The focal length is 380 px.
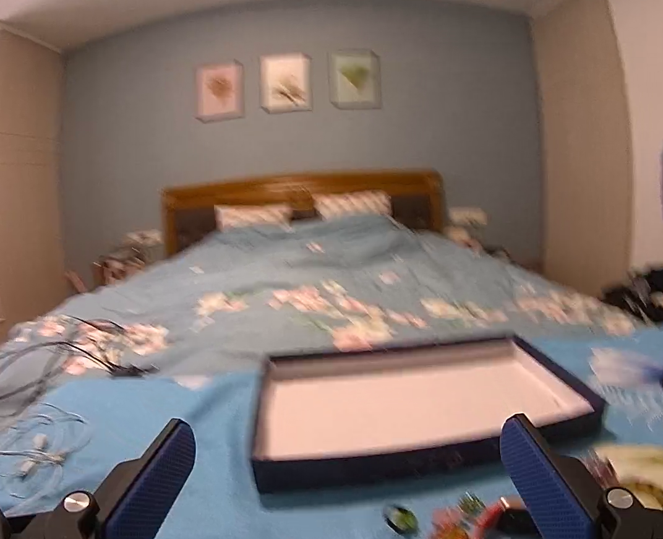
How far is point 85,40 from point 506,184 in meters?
3.38

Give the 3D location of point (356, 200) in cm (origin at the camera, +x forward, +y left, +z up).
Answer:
(222.1, -14.5, 40.9)

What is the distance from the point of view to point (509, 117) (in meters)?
2.37

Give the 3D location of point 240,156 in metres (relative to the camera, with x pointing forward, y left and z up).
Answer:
(2.382, 0.592, 0.745)

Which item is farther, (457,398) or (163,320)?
(163,320)

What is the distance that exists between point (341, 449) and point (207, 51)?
107.09 inches

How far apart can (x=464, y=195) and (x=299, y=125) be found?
1.19 metres

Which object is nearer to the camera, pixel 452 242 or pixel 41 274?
pixel 452 242

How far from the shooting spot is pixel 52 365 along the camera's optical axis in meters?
0.65

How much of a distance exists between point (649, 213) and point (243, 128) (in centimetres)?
245.4

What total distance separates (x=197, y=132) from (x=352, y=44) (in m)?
1.19

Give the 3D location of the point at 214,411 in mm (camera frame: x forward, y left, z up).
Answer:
(343, 116, -136)

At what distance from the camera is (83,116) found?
2262 mm

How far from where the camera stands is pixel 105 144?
2.31 meters

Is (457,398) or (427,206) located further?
(427,206)

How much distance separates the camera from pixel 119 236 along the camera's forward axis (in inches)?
95.99

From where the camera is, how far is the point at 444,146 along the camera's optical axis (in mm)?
2406

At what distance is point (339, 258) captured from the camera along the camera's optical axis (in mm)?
1706

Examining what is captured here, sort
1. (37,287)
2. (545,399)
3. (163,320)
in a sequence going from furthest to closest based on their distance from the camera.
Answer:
(37,287), (163,320), (545,399)

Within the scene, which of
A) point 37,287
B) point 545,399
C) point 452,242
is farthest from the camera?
point 37,287

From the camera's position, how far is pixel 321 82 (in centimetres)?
231.1

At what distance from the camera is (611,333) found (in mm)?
667

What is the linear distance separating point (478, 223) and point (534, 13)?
1.80 m
